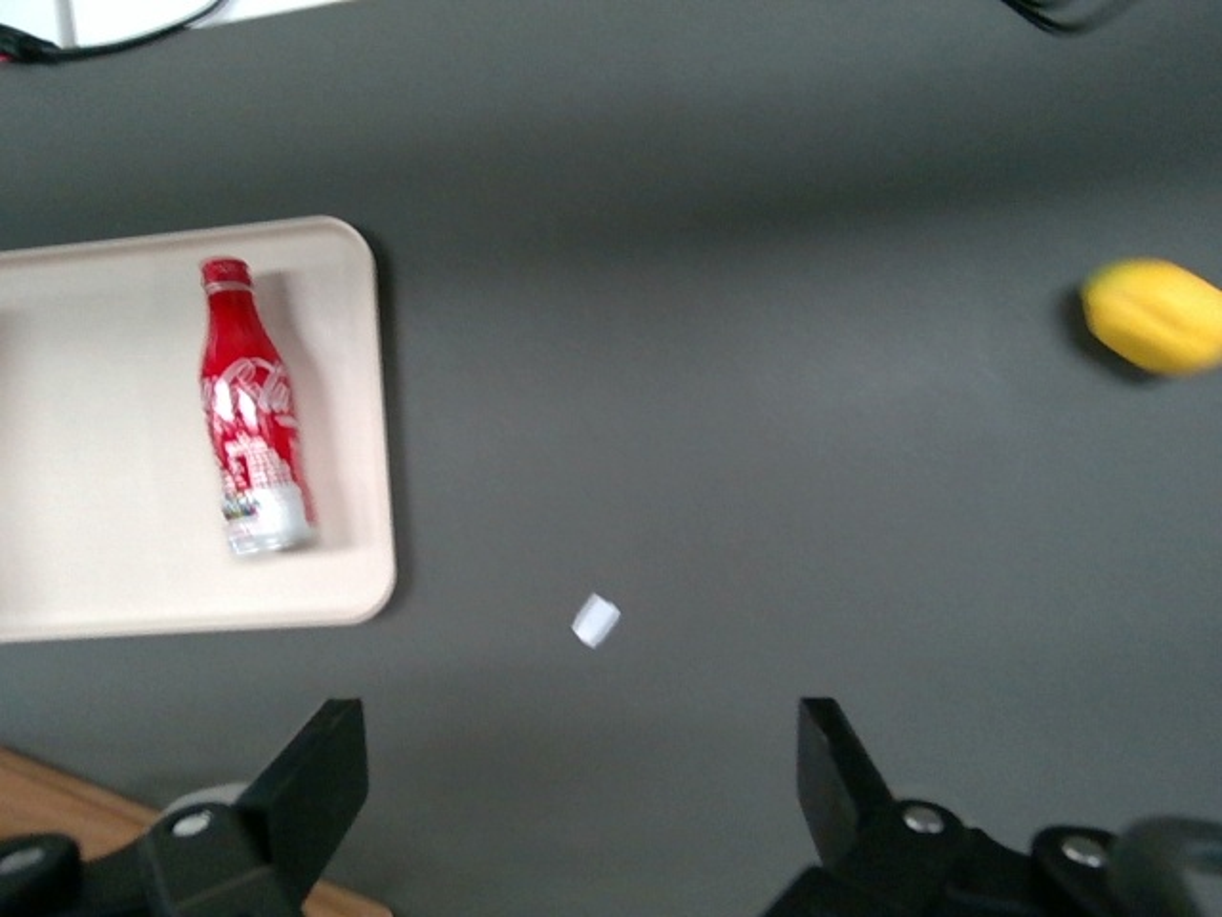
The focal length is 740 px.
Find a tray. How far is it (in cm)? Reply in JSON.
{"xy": [111, 535], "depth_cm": 50.4}
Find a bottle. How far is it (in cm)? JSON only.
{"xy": [243, 381], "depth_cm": 45.7}
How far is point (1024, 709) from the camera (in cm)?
45.5
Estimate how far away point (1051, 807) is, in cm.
45.3
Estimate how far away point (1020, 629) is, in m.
0.46
